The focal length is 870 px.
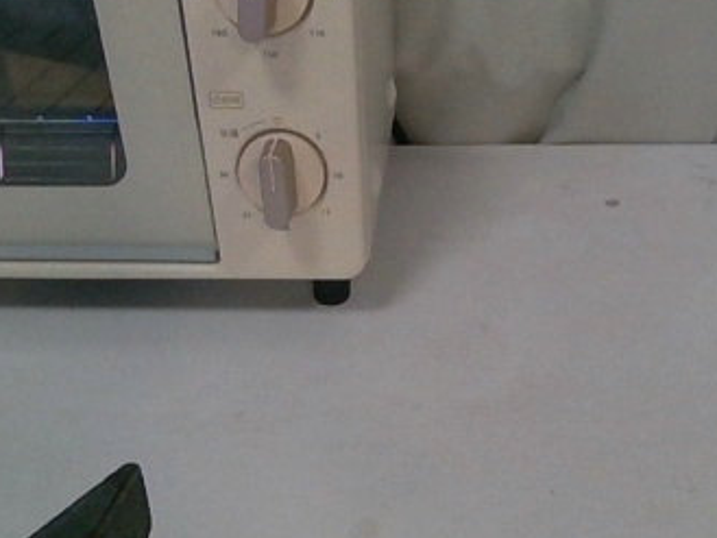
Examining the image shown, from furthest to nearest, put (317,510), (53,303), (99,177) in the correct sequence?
(53,303) → (99,177) → (317,510)

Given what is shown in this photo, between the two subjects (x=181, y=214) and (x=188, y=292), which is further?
(x=188, y=292)

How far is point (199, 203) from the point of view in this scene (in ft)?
1.208

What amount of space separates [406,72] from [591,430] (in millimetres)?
288

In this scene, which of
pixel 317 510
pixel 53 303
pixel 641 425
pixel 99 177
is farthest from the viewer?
pixel 53 303

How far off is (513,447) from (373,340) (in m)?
0.089

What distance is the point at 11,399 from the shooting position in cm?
36.3

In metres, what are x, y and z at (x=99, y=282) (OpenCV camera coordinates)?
(-0.128, 0.007, 0.439)

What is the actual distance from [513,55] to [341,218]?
8.78 inches

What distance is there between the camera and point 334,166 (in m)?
0.352

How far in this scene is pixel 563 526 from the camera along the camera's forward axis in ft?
0.953

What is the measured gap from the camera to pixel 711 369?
360 mm

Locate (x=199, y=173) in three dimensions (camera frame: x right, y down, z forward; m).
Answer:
(-0.064, -0.039, 0.360)

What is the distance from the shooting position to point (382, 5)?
440mm

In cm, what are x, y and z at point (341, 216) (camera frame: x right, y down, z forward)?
(-0.7, -2.2, 36.4)

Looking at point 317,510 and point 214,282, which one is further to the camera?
point 214,282

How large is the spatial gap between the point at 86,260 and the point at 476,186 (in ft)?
0.769

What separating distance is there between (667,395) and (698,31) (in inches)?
10.52

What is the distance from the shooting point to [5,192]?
1.229ft

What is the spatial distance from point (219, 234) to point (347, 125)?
75mm

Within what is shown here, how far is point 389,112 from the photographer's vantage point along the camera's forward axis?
1.623ft

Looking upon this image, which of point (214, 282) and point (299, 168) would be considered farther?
point (214, 282)

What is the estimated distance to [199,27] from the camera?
1.076 ft
